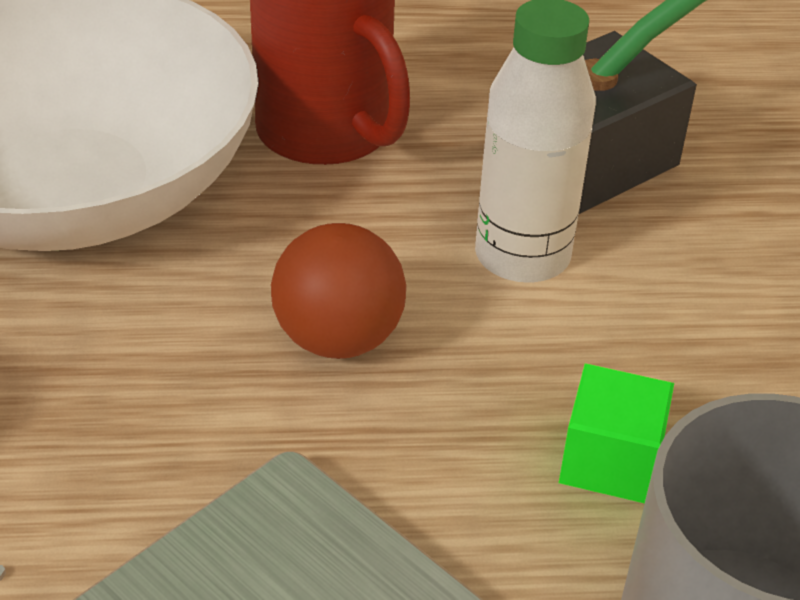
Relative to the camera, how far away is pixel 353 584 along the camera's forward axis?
0.49 meters

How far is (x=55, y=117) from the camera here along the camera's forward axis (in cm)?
70.1

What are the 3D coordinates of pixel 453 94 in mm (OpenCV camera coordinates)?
(29, -110, 738)

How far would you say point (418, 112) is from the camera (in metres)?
0.72

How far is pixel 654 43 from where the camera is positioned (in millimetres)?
782

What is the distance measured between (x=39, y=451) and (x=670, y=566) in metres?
0.26

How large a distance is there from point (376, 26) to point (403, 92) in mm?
32

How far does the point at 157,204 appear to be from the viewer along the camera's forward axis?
59.0cm

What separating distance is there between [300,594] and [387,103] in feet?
0.95

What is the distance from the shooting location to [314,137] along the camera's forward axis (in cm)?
67.8

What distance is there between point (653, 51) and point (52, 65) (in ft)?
1.07

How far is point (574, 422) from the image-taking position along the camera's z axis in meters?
0.52

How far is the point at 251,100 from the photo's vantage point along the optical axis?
630 mm

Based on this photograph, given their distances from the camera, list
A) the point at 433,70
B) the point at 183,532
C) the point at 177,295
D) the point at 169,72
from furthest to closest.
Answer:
the point at 433,70 > the point at 169,72 > the point at 177,295 > the point at 183,532

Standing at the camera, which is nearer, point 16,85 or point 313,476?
point 313,476

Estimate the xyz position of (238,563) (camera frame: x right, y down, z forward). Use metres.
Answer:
(-0.058, 0.094, 0.496)
